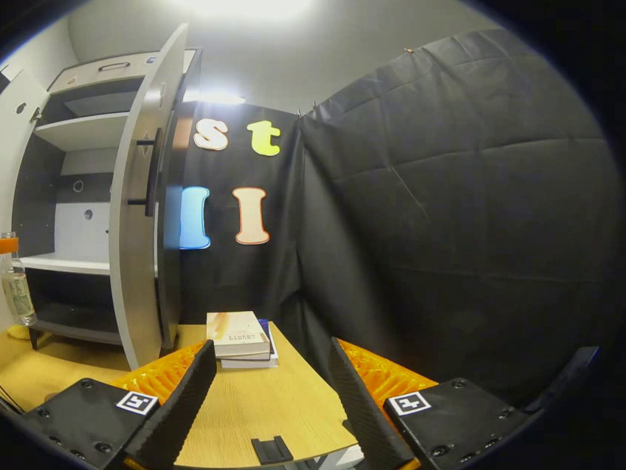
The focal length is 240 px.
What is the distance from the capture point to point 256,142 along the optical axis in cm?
113.5

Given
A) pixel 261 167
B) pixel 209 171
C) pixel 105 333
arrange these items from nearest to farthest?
1. pixel 105 333
2. pixel 209 171
3. pixel 261 167

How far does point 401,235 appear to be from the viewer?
74.8cm

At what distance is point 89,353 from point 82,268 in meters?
0.399

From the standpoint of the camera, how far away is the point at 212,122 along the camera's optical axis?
38.76 inches

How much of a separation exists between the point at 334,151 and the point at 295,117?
518 mm

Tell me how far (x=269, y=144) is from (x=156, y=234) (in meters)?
0.951

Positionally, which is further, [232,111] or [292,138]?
[292,138]

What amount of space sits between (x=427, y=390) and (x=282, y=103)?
176.7cm

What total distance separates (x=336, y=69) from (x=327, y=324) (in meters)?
2.055

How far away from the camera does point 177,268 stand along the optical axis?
694 millimetres

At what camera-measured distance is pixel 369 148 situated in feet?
2.809

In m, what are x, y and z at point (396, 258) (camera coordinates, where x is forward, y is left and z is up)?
(0.765, -0.289, -0.086)

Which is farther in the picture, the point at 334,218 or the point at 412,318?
the point at 334,218

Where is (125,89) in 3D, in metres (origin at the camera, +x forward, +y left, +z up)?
(0.414, 0.552, 0.541)

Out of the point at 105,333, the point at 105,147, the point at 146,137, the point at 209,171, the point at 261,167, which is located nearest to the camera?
the point at 146,137

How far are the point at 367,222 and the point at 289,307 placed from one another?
0.619 m

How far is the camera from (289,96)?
4.798ft

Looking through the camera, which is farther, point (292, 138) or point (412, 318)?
point (292, 138)

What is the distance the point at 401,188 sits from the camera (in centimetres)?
74.4

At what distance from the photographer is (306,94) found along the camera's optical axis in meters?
1.506

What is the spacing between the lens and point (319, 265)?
107.2 centimetres

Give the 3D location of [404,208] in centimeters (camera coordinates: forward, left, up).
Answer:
(73.9, -30.6, 9.9)
